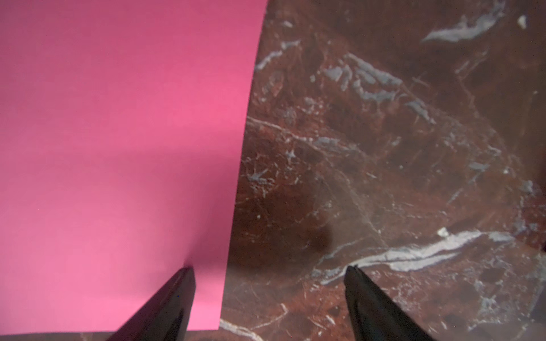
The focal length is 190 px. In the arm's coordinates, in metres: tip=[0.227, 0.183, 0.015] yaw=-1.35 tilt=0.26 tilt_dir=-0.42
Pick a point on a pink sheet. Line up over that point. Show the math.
Pink sheet: pixel (126, 78)
Where the gripper would land: (267, 265)
Error right in the picture ≈ -0.052 m
Error up in the picture ≈ 0.084 m
Picture right, in the arm's axes = (cos(yaw), sin(yaw)) = (cos(-1.35), sin(-1.35)) = (0.219, -0.976)
Picture up, in the arm's axes = (-sin(yaw), cos(yaw)) = (0.976, 0.219)
Move = error right * picture right + error up * picture up = -0.052 * (0.219, -0.976) + 0.084 * (0.976, 0.219) = (0.071, 0.069) m
Goal = tip + move = (0.227, 0.183) + (0.071, 0.069) = (0.298, 0.252) m
Distance to move = sqrt(0.071^2 + 0.069^2) = 0.099 m
Lined up before the move (within 0.02 m)? 0.099 >= 0.02, so no
